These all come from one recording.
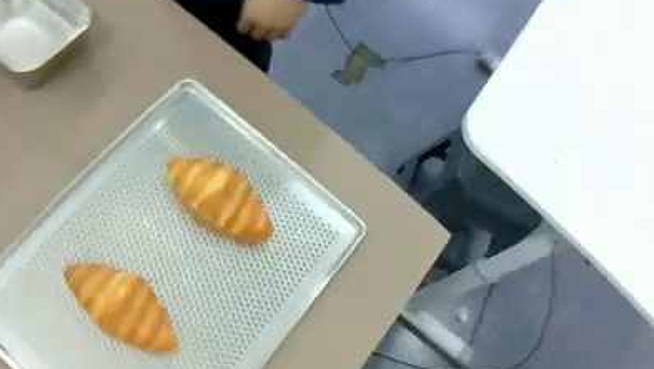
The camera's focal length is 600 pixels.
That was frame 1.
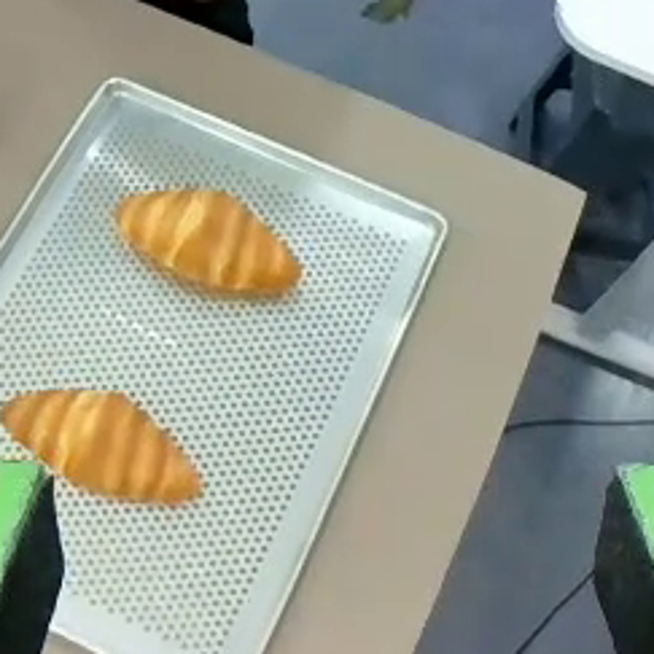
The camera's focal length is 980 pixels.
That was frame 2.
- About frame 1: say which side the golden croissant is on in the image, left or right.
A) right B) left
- B)
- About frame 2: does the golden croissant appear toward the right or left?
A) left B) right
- A)
